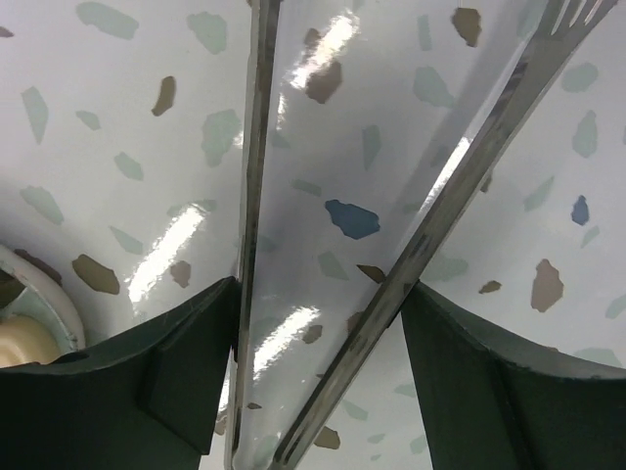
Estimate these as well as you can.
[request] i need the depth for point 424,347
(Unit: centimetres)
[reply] 11.5 cm
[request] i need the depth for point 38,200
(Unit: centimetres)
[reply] 14.1 cm
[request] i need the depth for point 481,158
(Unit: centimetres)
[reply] 13.6 cm
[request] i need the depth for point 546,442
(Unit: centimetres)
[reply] 5.8 cm
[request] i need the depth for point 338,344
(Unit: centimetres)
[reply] 16.0 cm
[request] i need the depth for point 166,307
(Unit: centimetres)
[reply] 15.5 cm
